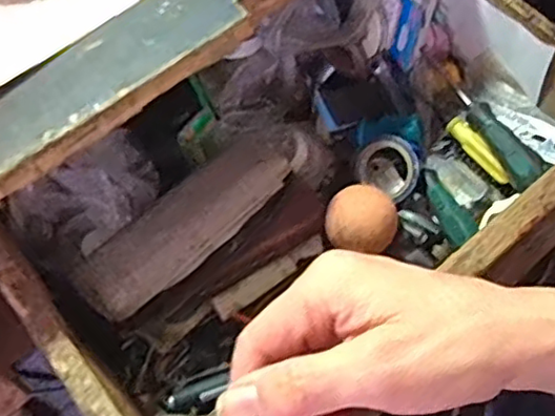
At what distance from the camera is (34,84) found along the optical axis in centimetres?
37.7

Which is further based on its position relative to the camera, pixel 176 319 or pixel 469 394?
pixel 176 319

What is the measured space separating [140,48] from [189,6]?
0.039m

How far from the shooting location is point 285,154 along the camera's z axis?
50.7cm

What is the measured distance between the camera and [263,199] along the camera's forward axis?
18.05 inches

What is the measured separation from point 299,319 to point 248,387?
0.033 meters

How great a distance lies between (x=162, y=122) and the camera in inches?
20.87

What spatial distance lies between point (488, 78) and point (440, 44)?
0.165 feet

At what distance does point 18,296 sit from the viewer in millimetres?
412

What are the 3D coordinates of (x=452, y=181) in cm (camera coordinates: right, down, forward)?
(13.8, -2.1, 51.1)

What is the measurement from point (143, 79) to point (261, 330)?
0.509ft

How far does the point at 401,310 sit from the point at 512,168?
0.263m

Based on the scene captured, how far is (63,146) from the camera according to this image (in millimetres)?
361

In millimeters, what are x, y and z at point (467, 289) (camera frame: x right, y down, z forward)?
(81, 35, 276)

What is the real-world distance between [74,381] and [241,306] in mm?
125

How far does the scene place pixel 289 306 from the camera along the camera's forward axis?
286mm

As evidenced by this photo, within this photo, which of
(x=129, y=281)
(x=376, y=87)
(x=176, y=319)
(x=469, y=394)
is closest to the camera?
(x=469, y=394)

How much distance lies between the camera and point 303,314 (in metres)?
0.282

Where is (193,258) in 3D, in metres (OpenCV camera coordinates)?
(-0.049, 0.031, 0.435)

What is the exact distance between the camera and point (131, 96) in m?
0.370

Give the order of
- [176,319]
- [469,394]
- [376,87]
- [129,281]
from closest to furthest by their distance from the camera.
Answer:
[469,394] < [129,281] < [176,319] < [376,87]
